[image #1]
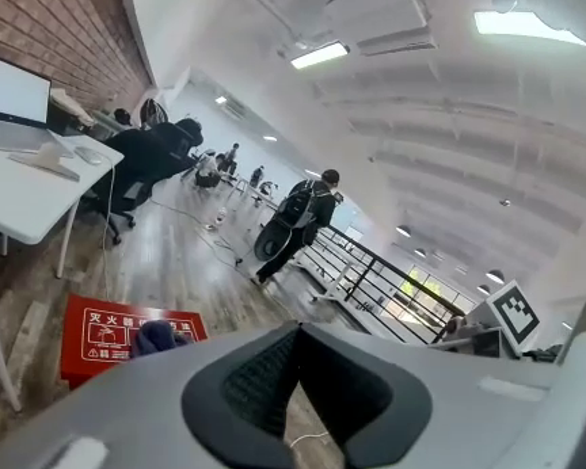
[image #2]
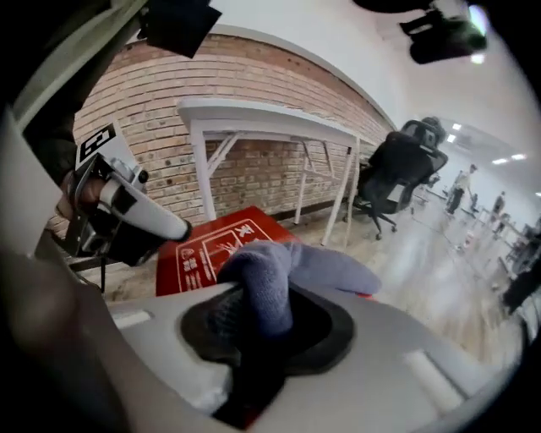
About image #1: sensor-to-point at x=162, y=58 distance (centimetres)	175
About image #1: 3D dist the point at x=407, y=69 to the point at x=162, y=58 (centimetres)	322
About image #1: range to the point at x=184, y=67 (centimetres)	282
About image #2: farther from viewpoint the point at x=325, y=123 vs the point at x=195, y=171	point at x=195, y=171
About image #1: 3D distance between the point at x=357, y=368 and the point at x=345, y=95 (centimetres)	456
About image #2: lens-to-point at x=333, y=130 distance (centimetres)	37
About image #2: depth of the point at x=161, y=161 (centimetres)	59
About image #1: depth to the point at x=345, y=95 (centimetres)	351
